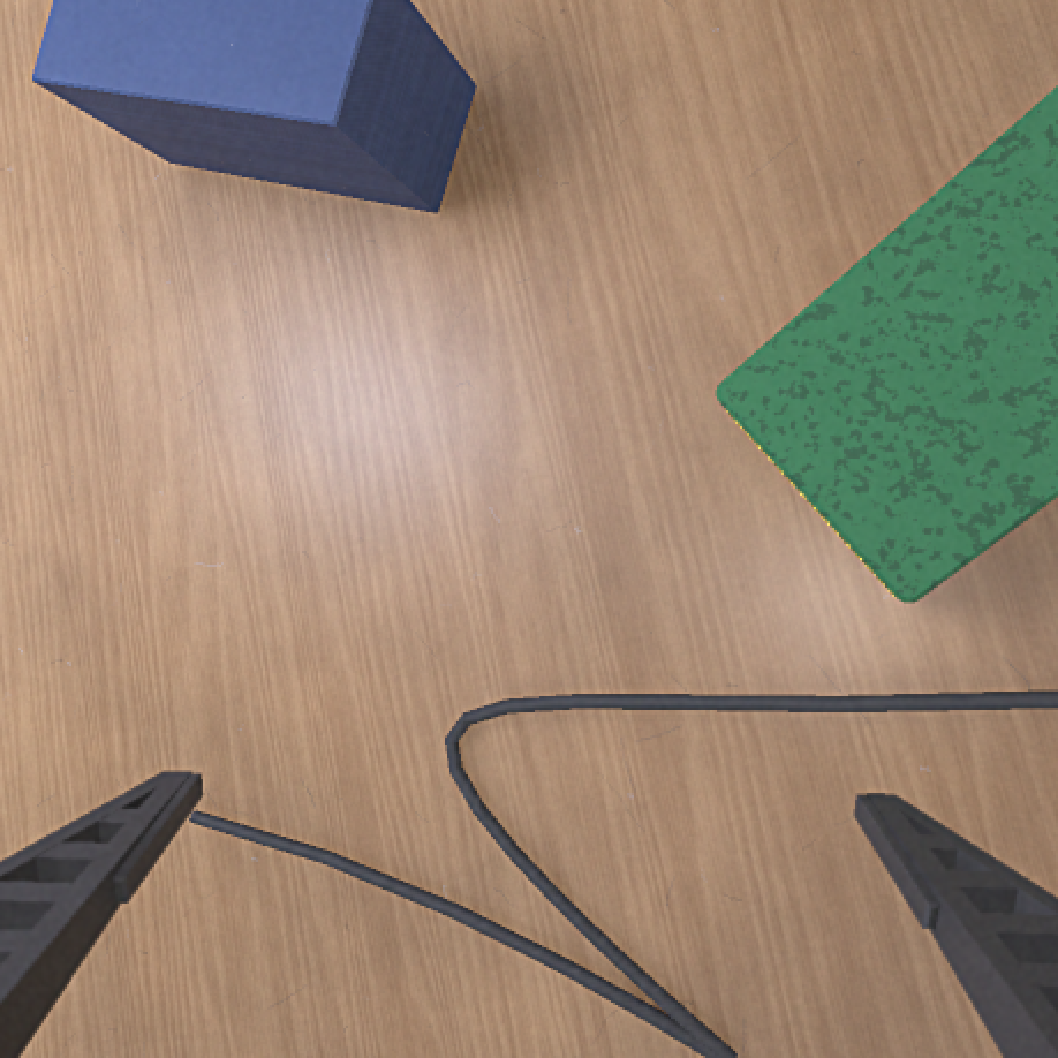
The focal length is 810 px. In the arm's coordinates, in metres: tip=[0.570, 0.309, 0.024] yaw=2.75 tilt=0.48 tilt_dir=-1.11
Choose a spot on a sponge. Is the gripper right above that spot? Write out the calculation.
Sponge: pixel (1010, 335)
Where the gripper would land: (653, 707)
Error right in the picture ~ 0.077 m
Error up in the picture ~ 0.085 m
Picture right, in the arm's axes = (cos(yaw), sin(yaw)) = (cos(2.75), sin(2.75)) = (-0.924, 0.382)
Picture up, in the arm's axes = (-sin(yaw), cos(yaw)) = (-0.382, -0.924)
Move = error right * picture right + error up * picture up = 0.077 * (-0.924, 0.382) + 0.085 * (-0.382, -0.924) = (-0.104, -0.049) m
Target = tip + move = (0.570, 0.309) + (-0.104, -0.049) = (0.466, 0.260) m
Distance to move = sqrt((-0.104)**2 + (-0.049)**2) = 0.115 m
Lined up (within 0.02 m)? 0.115 >= 0.02, so no
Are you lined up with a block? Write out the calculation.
Block: pixel (261, 70)
Where the gripper would land: (653, 707)
Error right in the picture ~ -0.093 m
Error up in the picture ~ 0.157 m
Picture right, in the arm's axes = (cos(yaw), sin(yaw)) = (cos(2.75), sin(2.75)) = (-0.924, 0.382)
Picture up, in the arm's axes = (-sin(yaw), cos(yaw)) = (-0.382, -0.924)
Move = error right * picture right + error up * picture up = -0.093 * (-0.924, 0.382) + 0.157 * (-0.382, -0.924) = (0.026, -0.181) m
Target = tip + move = (0.570, 0.309) + (0.026, -0.181) = (0.596, 0.128) m
Distance to move = sqrt(0.026**2 + (-0.181)**2) = 0.183 m
Lined up (within 0.02 m)? 0.183 >= 0.02, so no
